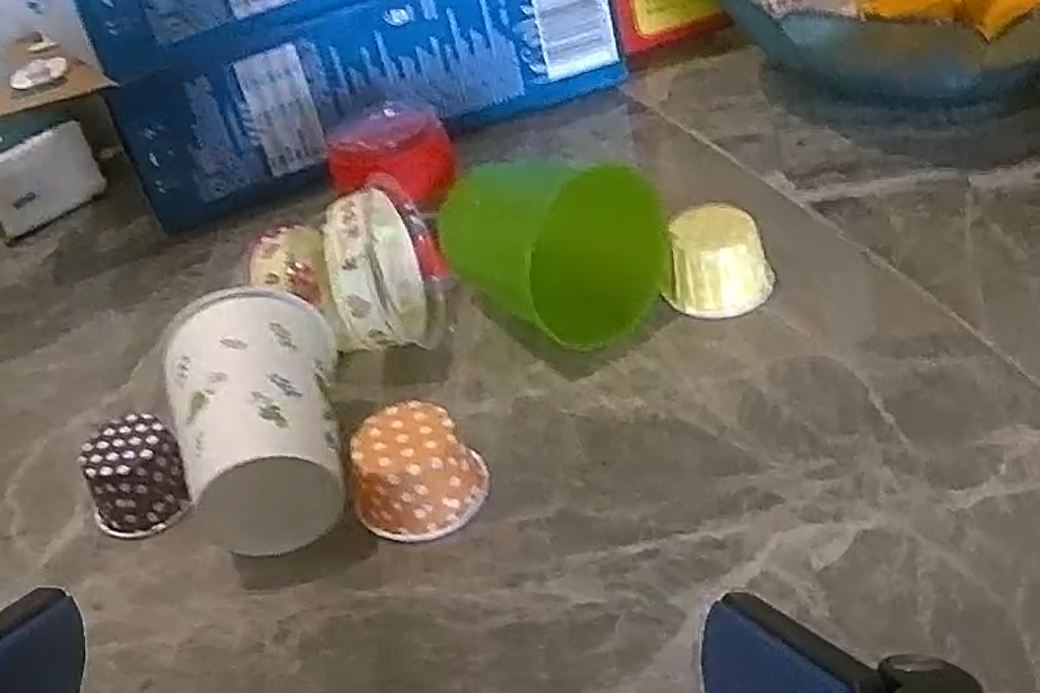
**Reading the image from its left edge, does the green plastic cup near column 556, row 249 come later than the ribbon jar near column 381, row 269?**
yes

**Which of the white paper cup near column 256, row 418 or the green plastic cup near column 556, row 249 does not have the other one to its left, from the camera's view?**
the white paper cup

